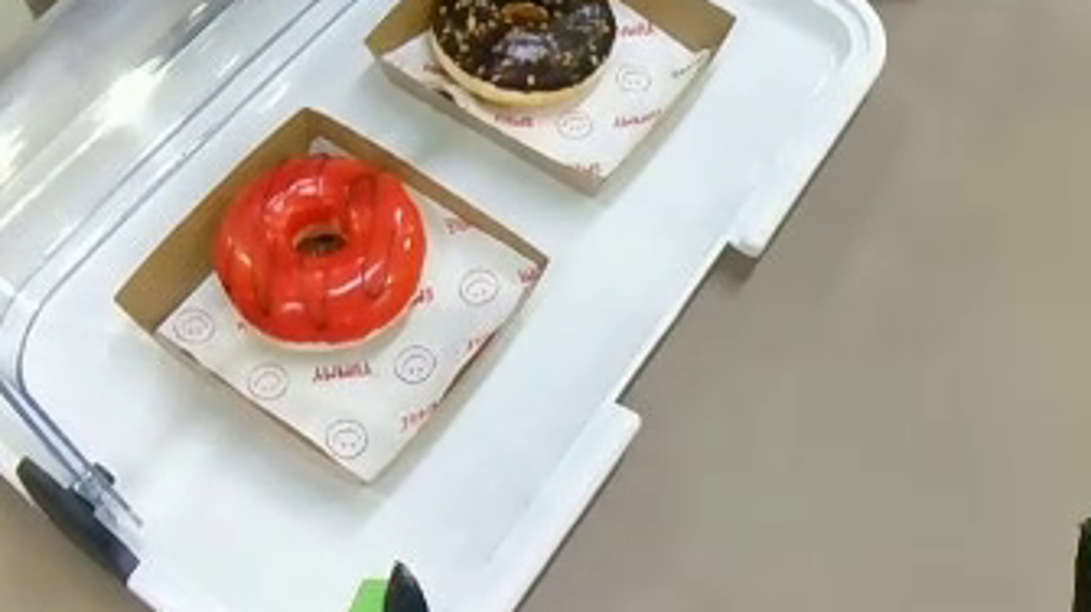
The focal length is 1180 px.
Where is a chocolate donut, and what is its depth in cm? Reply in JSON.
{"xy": [525, 30], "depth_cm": 57.7}
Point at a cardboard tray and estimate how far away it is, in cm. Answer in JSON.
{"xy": [669, 1], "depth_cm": 60.9}
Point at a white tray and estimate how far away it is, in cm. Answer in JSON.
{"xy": [255, 545], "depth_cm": 45.1}
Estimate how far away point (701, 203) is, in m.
0.565
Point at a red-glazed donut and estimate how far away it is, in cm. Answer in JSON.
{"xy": [320, 242], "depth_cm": 49.8}
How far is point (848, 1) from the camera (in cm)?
62.6
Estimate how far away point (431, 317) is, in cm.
51.2
